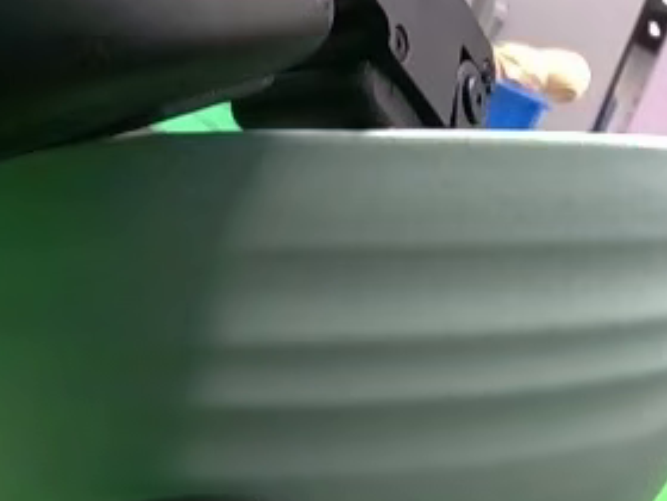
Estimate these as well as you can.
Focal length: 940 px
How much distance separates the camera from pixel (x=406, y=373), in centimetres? Looks like 10.9 centimetres.
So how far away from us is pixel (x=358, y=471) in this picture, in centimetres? Looks like 11.2 centimetres.
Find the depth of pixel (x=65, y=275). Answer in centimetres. It's roughly 10.4 centimetres from the lens.
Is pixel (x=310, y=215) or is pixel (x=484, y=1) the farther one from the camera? Pixel (x=484, y=1) is deeper.
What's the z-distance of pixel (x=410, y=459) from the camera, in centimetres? About 11.3 centimetres.
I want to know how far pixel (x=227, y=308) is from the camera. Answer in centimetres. Around 10.3 centimetres.
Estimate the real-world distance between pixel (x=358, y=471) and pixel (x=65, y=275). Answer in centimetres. Estimated: 4.1 centimetres.
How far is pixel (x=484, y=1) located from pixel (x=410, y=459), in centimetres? The distance is about 157.0 centimetres.
